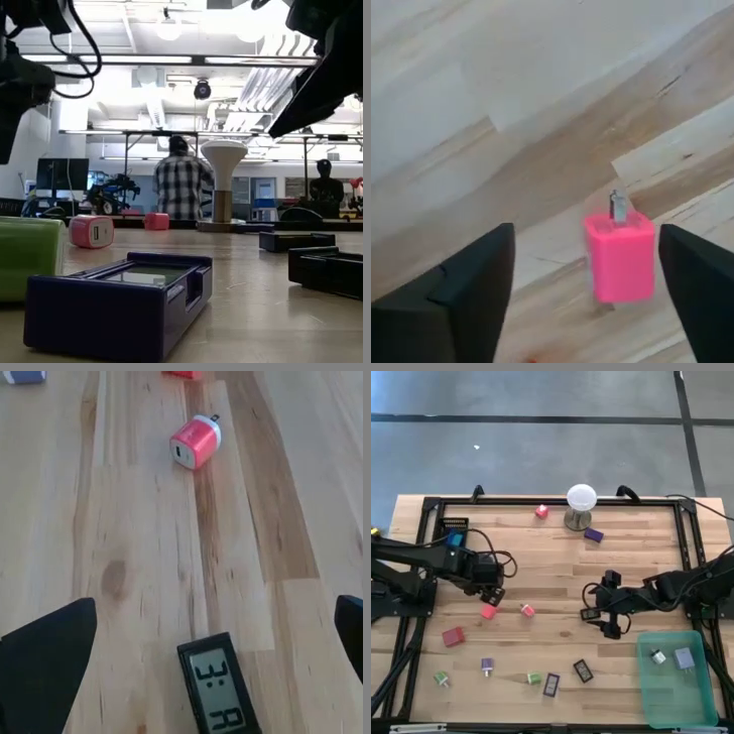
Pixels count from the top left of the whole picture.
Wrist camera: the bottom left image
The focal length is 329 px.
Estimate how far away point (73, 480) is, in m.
0.280
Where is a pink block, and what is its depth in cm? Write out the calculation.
Location: (193, 440)
Edge pixels: (176, 461), (218, 419)
Span in pixels = √((218 - 176)² + (461 - 419)²) = 59 px
True span ≈ 5.0 cm
Distance from the camera = focal length · true span / span in pixels = 329 · 5.0 / 59 = 27.9 cm
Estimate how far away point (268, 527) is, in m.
0.267
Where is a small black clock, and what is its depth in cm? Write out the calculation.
Location: (210, 699)
Edge pixels: (189, 698), (244, 681)
Span in pixels = √((244 - 189)² + (698 - 681)²) = 58 px
True span ≈ 3.5 cm
Distance from the camera = focal length · true span / span in pixels = 329 · 3.5 / 58 = 19.9 cm
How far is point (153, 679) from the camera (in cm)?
21.0
